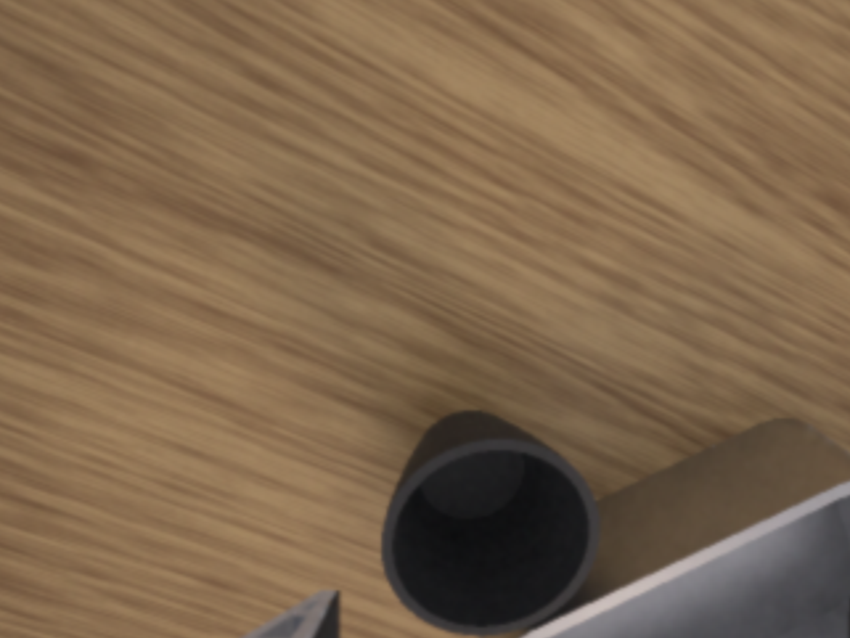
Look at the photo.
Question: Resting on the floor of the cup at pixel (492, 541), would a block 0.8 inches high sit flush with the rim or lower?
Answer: yes

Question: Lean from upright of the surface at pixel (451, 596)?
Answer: 11°

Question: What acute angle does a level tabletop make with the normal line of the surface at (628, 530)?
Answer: 0°

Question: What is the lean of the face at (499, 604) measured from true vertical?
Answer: 10°

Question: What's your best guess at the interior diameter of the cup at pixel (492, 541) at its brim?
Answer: 2.2 inches

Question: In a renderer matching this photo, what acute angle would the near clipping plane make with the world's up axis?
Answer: 74°

